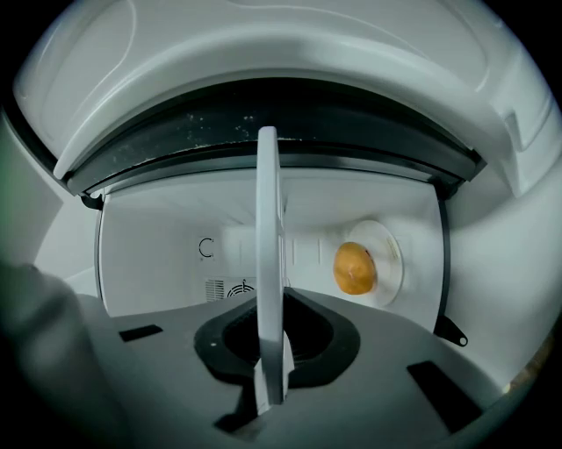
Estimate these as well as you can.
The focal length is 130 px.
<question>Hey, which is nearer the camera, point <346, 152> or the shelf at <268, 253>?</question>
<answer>the shelf at <268, 253></answer>
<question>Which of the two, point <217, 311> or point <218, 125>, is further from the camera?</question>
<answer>That's point <218, 125>.</answer>
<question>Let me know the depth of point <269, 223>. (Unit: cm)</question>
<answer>Close to 6.7 cm.</answer>
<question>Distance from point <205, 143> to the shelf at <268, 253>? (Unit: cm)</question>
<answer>Around 10.8 cm.</answer>
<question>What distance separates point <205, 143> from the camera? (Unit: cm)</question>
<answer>I'd estimate 9.5 cm.</answer>
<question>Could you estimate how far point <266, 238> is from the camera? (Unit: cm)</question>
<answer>Close to 6.6 cm.</answer>
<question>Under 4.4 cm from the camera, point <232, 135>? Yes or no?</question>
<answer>No.</answer>
